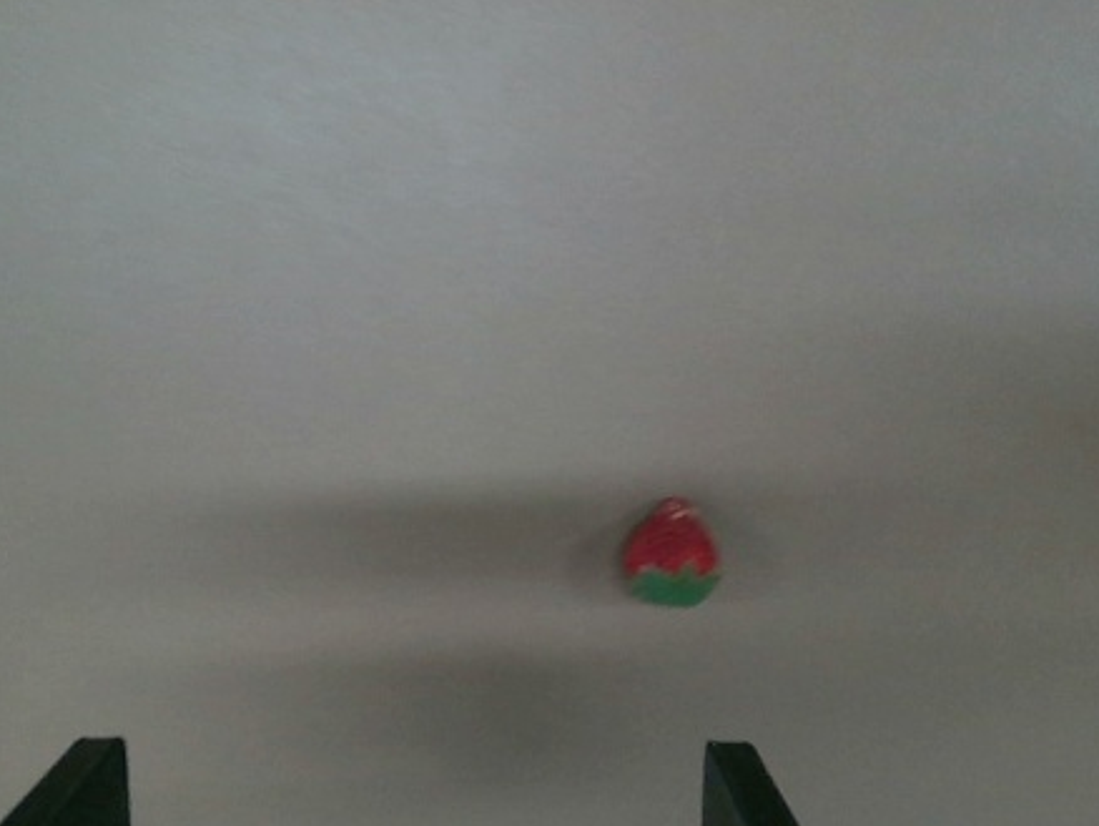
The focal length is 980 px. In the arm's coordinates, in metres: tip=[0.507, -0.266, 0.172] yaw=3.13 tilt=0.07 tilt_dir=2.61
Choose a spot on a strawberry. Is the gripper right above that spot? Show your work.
Strawberry: at (673, 551)
Where the gripper would land: (419, 511)
Error right in the picture ≈ 0.085 m
Error up in the picture ≈ -0.011 m
Picture right, in the arm's axes = (cos(yaw), sin(yaw)) = (cos(3.13), sin(3.13)) = (-1.000, 0.012)
Picture up, in the arm's axes = (-sin(yaw), cos(yaw)) = (-0.012, -1.000)
Move = error right × picture right + error up × picture up = 0.085 × (-1.000, 0.012) + (-0.011) × (-0.012, -1.000) = (-0.085, 0.012) m
Goal = tip + move = (0.507, -0.266) + (-0.085, 0.012) = (0.422, -0.254) m
Distance to move = √((-0.085)² + 0.012²) = 0.086 m
Lined up (within 0.02 m)? 0.086 ≥ 0.02, so no
